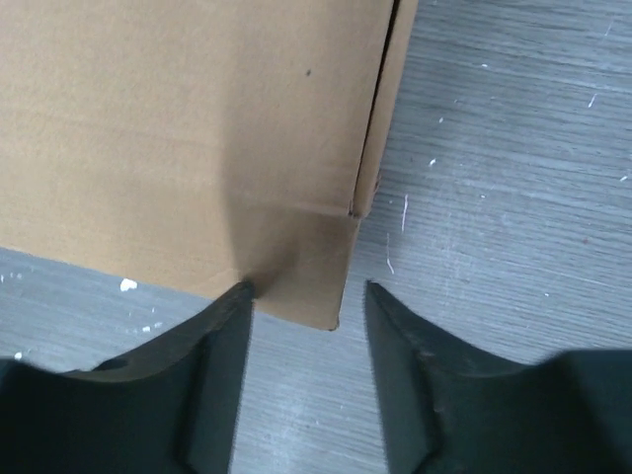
### What is the Euclidean distance from the gripper fingertips to the cardboard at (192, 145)?
It's 6.6 centimetres.

